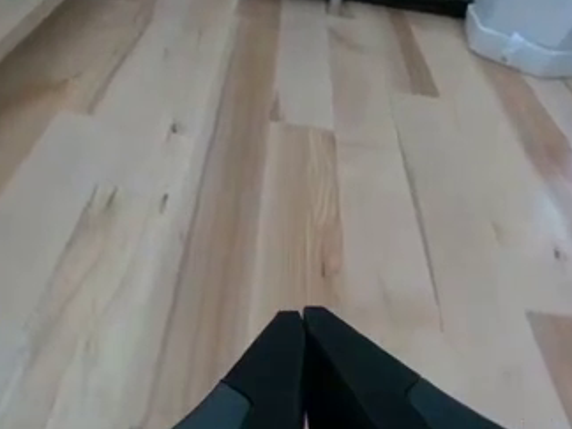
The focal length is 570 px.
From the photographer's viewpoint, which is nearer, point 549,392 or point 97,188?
point 549,392

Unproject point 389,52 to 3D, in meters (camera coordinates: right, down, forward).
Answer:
(0.091, -0.144, 0.522)

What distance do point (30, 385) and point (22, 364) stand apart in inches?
0.41

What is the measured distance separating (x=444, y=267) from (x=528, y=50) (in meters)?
0.316

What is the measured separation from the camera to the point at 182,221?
287mm

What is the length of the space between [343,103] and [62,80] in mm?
198

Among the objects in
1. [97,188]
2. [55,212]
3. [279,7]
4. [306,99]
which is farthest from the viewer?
[279,7]

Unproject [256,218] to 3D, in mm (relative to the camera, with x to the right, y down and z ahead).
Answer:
(-16, 2, 300)

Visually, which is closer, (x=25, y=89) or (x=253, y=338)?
(x=253, y=338)

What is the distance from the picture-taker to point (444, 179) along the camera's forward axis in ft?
1.193

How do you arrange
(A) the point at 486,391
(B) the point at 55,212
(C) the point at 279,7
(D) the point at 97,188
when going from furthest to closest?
(C) the point at 279,7 > (D) the point at 97,188 > (B) the point at 55,212 > (A) the point at 486,391

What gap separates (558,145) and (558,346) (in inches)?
8.27

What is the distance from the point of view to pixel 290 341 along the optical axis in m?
0.088

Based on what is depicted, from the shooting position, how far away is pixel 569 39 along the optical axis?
52.0 centimetres

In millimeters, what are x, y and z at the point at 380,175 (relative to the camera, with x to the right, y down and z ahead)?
(57, -23, 355)

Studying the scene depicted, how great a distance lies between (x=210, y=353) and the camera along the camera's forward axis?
8.86 inches

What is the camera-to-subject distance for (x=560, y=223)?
34.5 cm

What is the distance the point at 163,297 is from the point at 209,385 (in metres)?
0.049

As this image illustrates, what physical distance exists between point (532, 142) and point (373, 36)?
0.194 meters

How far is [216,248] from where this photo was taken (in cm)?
27.5

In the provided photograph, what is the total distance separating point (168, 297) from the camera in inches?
9.62

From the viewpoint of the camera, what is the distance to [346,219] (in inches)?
12.29

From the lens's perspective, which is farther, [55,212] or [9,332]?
[55,212]
